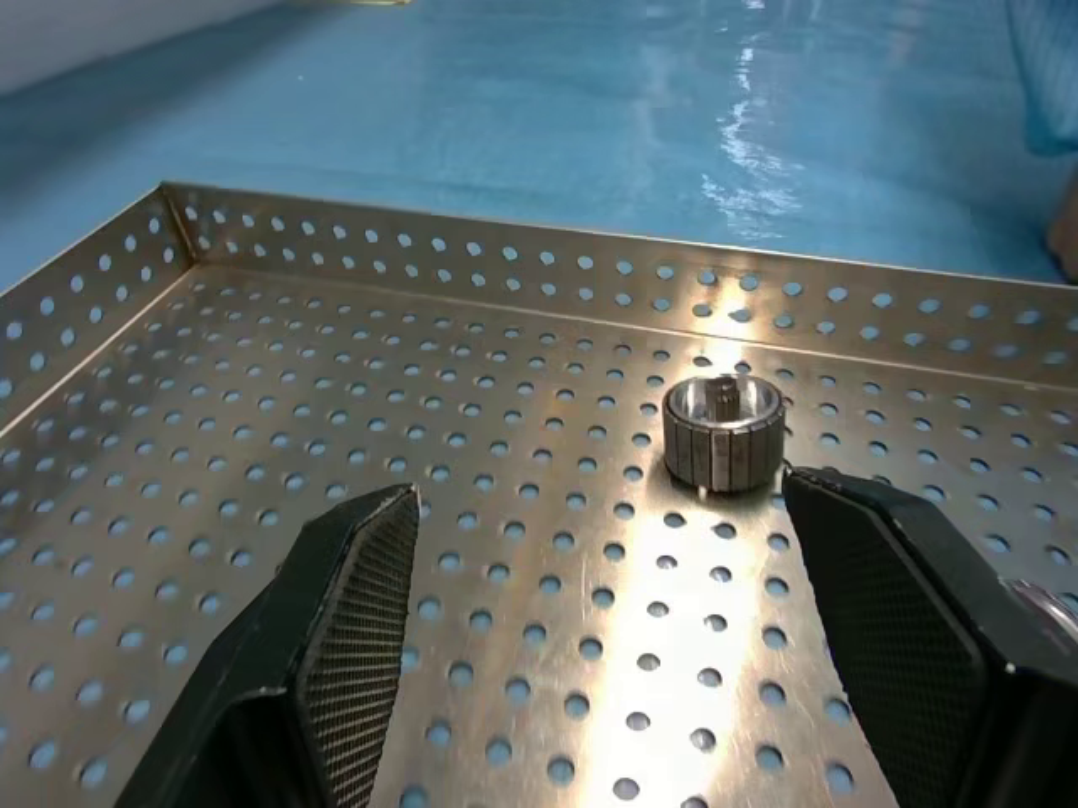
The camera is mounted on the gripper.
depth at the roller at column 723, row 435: 20.0 centimeters.
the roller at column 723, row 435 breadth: 3.6 centimeters.
